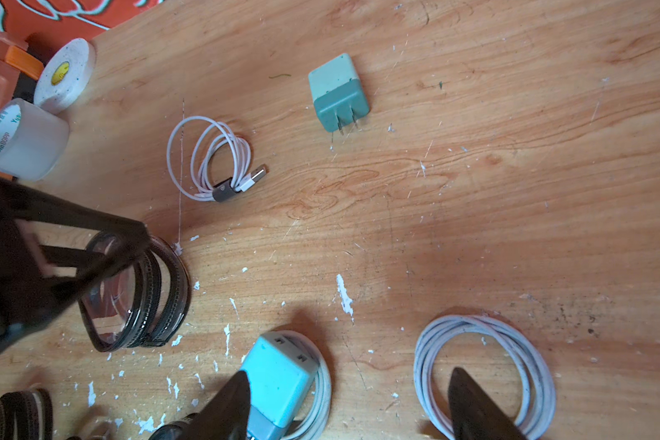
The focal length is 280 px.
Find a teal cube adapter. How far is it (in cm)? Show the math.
Position in the image: (338, 97)
Opposite edges: (324, 64), (349, 124)
Apparent span = √((349 - 324)² + (124 - 64)²) = 65 px
Physical span ≈ 5.1 cm
Distance = focal length · physical span / apparent span = 280 · 5.1 / 65 = 22.0 cm
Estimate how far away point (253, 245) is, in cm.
24.0
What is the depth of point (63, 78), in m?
0.434
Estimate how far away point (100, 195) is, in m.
0.335
